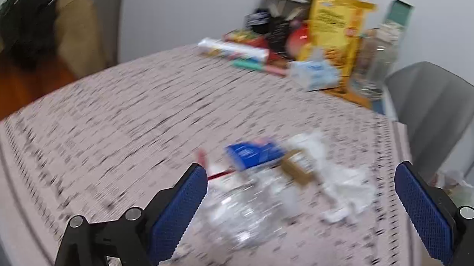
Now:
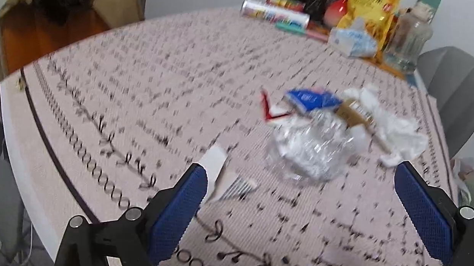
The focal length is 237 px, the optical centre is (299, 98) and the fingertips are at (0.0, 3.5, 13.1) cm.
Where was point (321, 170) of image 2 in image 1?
[249, 235]
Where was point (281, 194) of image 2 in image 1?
[210, 259]
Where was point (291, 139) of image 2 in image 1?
[220, 205]
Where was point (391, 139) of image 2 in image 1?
[337, 190]
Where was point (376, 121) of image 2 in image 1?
[320, 172]
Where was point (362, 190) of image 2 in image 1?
[299, 250]
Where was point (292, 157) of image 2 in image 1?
[220, 225]
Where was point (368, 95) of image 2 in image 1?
[313, 143]
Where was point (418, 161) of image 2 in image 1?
[372, 207]
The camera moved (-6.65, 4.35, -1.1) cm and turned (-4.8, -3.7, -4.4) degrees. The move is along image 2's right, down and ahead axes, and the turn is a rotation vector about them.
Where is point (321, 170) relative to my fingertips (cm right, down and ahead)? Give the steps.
In image 1: (249, 235)
Lens distortion: too large to triangulate
Depth: about 22.3 cm
Right of the camera: about 2.2 cm
Down from the camera: about 7.0 cm
From the fingertips = (right, down, depth) - fingertips = (2.2, 7.0, 22.3) - (0.0, 3.5, 13.1) = (2.2, 3.5, 9.2) cm
Is that point where the fingertips would close? no
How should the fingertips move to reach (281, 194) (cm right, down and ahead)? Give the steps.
In image 1: (210, 259)
Lens distortion: too large to triangulate
Depth: about 20.4 cm
Right of the camera: about -1.7 cm
Down from the camera: about 8.8 cm
From the fingertips = (right, down, depth) - fingertips = (-1.7, 8.8, 20.4) - (0.0, 3.5, 13.1) = (-1.7, 5.3, 7.3) cm
Is that point where the fingertips would close? no
